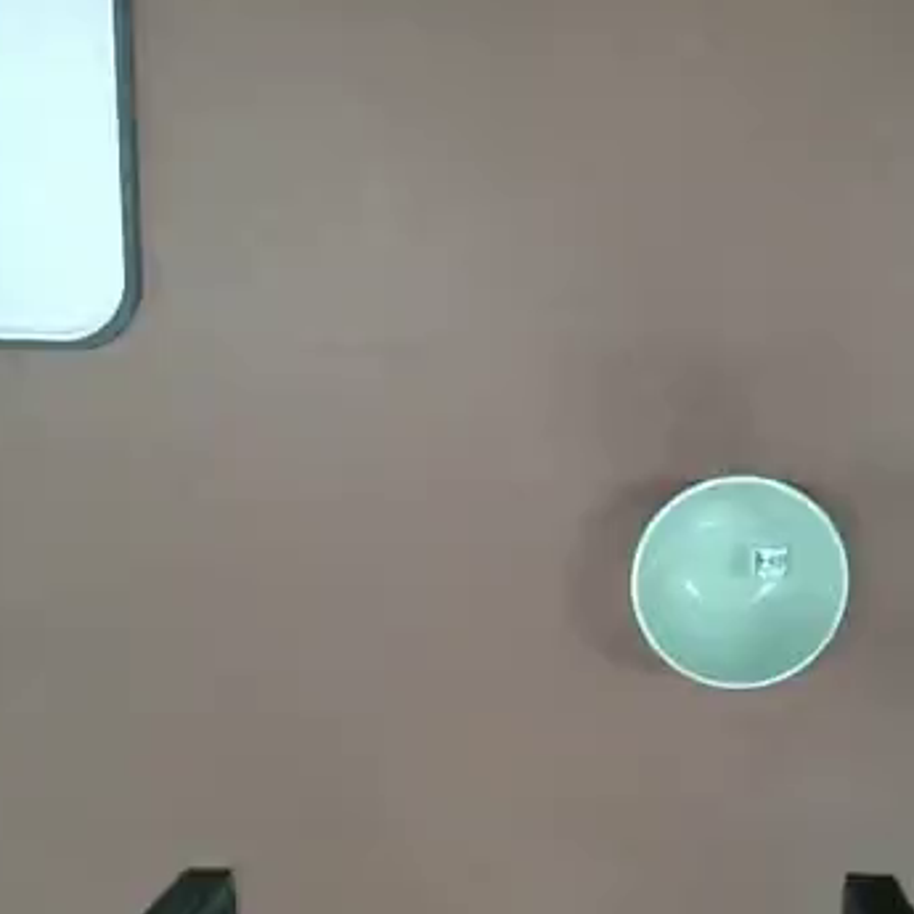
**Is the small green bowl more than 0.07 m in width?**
Yes

